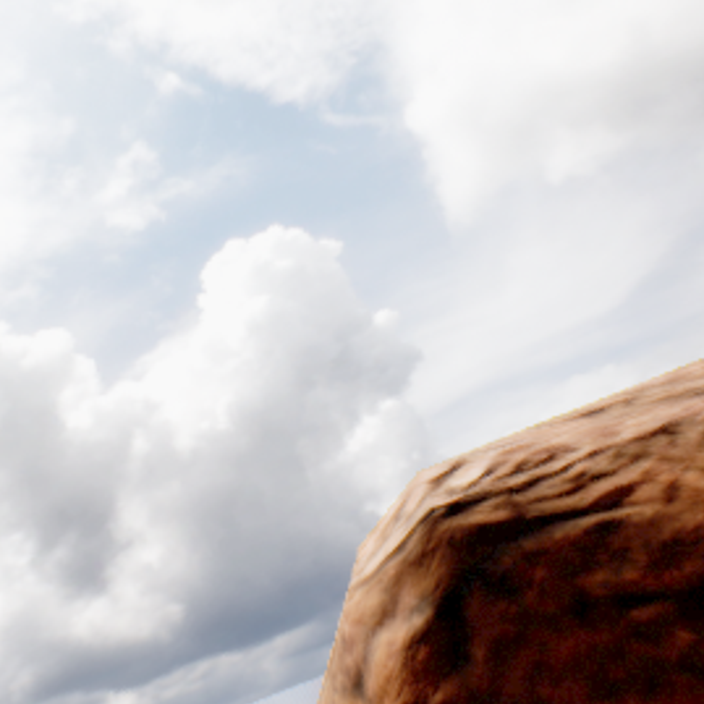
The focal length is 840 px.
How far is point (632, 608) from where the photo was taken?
4.65m

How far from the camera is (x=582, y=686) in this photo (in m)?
4.55

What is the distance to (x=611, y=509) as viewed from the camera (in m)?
5.25

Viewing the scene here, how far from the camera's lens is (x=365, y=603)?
5514 mm

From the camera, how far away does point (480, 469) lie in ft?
21.4

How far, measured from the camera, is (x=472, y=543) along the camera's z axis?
5170mm

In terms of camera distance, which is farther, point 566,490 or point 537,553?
point 566,490

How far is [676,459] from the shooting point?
5.80 metres

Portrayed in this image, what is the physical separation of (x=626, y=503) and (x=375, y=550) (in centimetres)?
181

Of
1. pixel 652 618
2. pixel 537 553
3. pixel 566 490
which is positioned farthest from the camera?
pixel 566 490

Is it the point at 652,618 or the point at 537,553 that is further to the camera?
the point at 537,553

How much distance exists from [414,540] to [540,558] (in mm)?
838

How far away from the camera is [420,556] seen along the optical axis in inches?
209

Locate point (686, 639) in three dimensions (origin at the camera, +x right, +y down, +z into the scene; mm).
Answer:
(1604, 1394, 4476)

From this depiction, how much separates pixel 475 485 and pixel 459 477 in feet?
1.21

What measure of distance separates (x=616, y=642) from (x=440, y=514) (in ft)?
4.33

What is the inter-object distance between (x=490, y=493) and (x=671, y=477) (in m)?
1.10

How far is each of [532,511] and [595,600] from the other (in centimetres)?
72

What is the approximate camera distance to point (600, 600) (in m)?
4.73

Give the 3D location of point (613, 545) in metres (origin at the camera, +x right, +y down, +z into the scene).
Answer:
(1.41, 1.06, 4.98)

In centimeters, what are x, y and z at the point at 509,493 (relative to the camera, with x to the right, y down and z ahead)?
(97, 89, 565)

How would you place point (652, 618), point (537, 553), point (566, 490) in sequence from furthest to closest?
1. point (566, 490)
2. point (537, 553)
3. point (652, 618)
